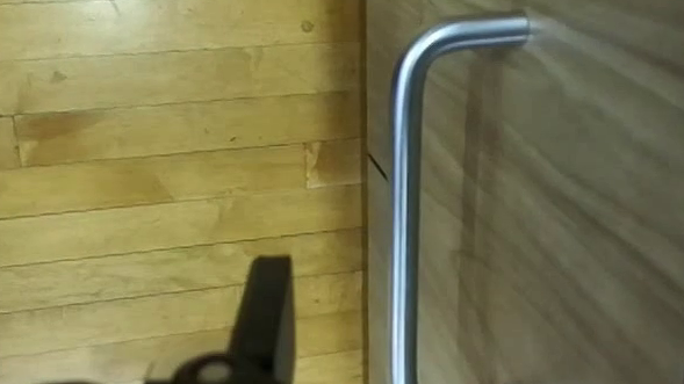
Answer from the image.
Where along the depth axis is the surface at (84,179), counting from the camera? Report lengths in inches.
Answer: 37 in.
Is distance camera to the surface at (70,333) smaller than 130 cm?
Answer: Yep.
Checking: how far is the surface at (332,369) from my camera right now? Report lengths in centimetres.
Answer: 111 cm.
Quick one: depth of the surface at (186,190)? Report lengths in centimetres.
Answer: 97 cm.
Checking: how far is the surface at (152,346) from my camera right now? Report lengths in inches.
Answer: 41 in.
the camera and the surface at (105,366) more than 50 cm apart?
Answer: Yep.
